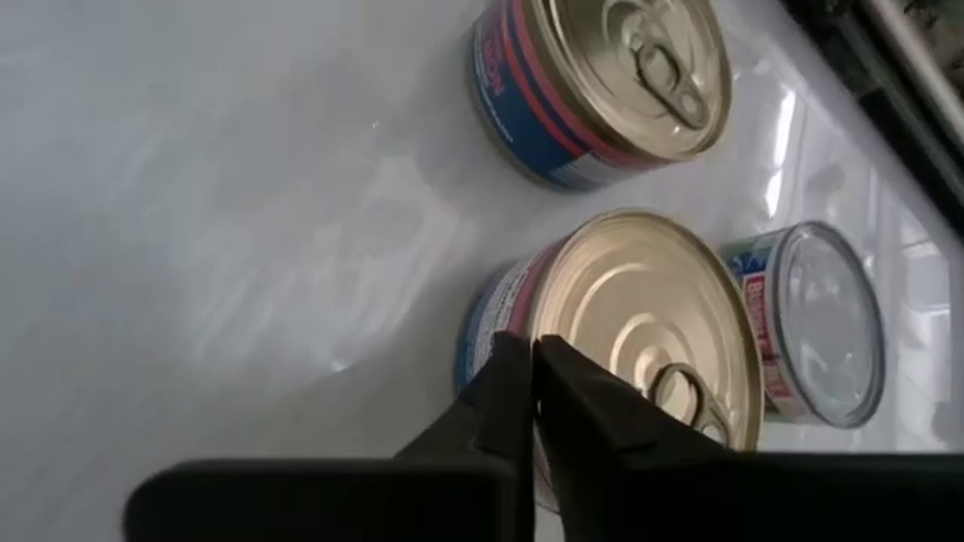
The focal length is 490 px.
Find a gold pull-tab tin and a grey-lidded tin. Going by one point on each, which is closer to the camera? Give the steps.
Gold pull-tab tin: pixel (640, 350), depth ≈ 12.6 cm
Grey-lidded tin: pixel (812, 325), depth ≈ 17.3 cm
Compare the depths: 12.6 < 17.3
Closer: gold pull-tab tin
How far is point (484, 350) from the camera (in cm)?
12.5
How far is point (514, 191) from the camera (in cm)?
15.7
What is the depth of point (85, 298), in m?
0.098
